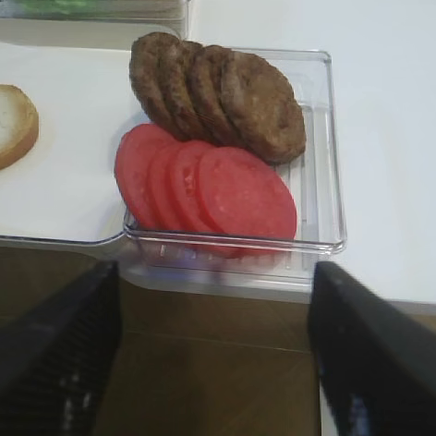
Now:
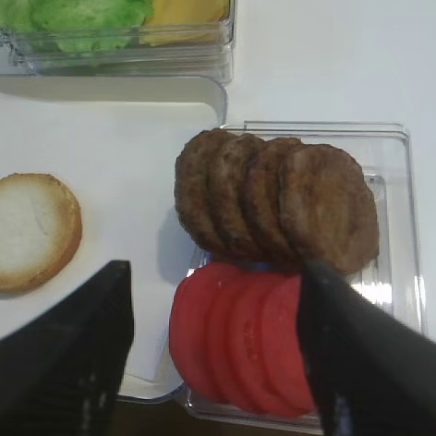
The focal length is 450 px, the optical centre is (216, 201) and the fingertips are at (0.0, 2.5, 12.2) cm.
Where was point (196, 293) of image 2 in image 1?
[141, 142]
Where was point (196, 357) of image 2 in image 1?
[139, 191]
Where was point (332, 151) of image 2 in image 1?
[267, 65]
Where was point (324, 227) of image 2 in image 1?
[258, 110]
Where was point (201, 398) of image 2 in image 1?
[142, 226]
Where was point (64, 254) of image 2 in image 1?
[19, 143]
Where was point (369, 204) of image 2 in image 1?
[297, 113]
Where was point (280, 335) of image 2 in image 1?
[216, 183]
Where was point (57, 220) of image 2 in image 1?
[16, 117]
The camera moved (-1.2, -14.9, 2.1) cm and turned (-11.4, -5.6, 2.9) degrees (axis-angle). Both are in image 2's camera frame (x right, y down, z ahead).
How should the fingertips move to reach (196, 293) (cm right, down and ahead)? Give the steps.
In image 1: (141, 142)
Lens distortion: small
Without the rotation = (141, 142) rotated by (11.4, 5.6, -2.9) degrees = (178, 51)
Disparity in y = 51 - 293 = -242 px
Pixels from centre = 51 - 201 = -150 px
Depth = (focal length * move down - pixels from centre * move ahead) / disparity = (450 * (-14.9) - (-150) * 2.1) / (-242) = (-6705 - (-315)) / (-242) = -6390 / (-242) = 26.4 cm
Right of the camera = (x - centre x) * depth / focal length = (196 - 216) * 26.4 / 450 = -1.2 cm
Down from the camera = (y - centre y) * depth / focal length = (293 - 201) * 26.4 / 450 = 5.4 cm
Offset = (right, down, depth) - fingertips = (-1.2, 5.4, 26.4) - (0.0, 2.5, 12.2) = (-1.2, 2.9, 14.2) cm
Between the fingers? no
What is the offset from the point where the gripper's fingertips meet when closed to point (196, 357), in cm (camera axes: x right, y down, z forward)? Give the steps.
In image 1: (139, 191)
Lens distortion: small
Without the rotation = (139, 191) rotated by (11.4, 5.6, -2.9) degrees = (180, 103)
Disparity in y = 103 - 357 = -254 px
Pixels from centre = 103 - 201 = -98 px
Depth = (focal length * move down - pixels from centre * move ahead) / disparity = (450 * (-14.9) - (-98) * 2.1) / (-254) = (-6705 - (-205.8)) / (-254) = -6499.2 / (-254) = 25.6 cm
Right of the camera = (x - centre x) * depth / focal length = (196 - 216) * 25.6 / 450 = -1.1 cm
Down from the camera = (y - centre y) * depth / focal length = (357 - 201) * 25.6 / 450 = 8.9 cm
Offset = (right, down, depth) - fingertips = (-1.1, 8.9, 25.6) - (0.0, 2.5, 12.2) = (-1.1, 6.4, 13.4) cm
Between the fingers? no
